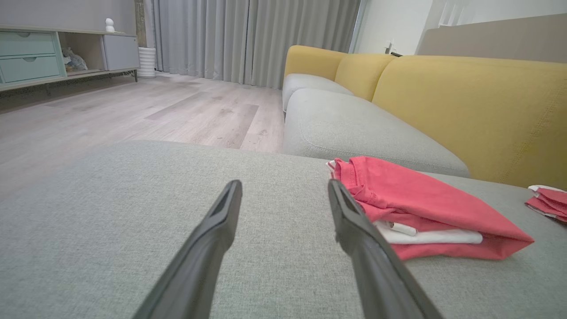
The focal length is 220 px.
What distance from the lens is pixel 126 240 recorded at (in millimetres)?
194

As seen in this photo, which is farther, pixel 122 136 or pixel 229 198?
pixel 122 136

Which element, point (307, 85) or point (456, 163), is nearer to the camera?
point (456, 163)

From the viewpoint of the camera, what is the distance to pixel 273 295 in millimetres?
169

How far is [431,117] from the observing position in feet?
3.066

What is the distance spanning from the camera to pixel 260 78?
11.194ft

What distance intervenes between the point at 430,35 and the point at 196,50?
3036 millimetres

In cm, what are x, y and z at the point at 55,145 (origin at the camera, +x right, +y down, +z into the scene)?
(-111.3, -11.8, 100.3)

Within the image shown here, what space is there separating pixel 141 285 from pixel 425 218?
0.877 ft

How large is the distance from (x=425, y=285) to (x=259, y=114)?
1942mm

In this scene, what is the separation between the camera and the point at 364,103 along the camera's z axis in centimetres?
124.2

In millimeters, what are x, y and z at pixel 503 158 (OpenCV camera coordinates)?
(661, -31, 620)

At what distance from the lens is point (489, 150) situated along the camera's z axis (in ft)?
2.158

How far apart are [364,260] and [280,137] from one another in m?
1.521

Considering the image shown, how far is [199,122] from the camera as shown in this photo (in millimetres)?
1581

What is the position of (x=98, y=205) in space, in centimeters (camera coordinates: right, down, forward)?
(-20.3, 4.0, 23.1)

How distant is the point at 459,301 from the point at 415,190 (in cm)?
11.8

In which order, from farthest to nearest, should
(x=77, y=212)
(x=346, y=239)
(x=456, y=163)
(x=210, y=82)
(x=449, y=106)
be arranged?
(x=210, y=82) → (x=449, y=106) → (x=456, y=163) → (x=77, y=212) → (x=346, y=239)

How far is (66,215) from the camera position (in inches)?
8.40

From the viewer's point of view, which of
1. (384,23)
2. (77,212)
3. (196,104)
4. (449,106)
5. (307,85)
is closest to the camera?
(77,212)

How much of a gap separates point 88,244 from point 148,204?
0.214 feet

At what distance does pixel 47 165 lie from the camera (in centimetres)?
85.9
